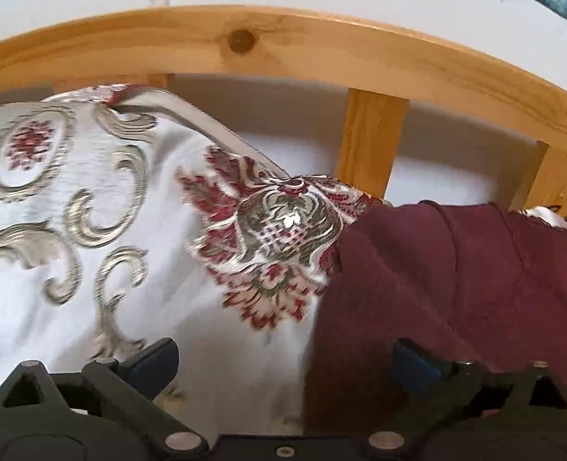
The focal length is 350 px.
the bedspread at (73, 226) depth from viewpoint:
7.8 inches
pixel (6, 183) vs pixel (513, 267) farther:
Pixel (513, 267)
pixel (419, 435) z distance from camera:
2.2 inches
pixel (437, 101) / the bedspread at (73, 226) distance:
10.7 inches
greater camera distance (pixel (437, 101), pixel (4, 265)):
Pixel (437, 101)
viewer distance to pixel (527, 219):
9.6 inches
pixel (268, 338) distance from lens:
7.6 inches
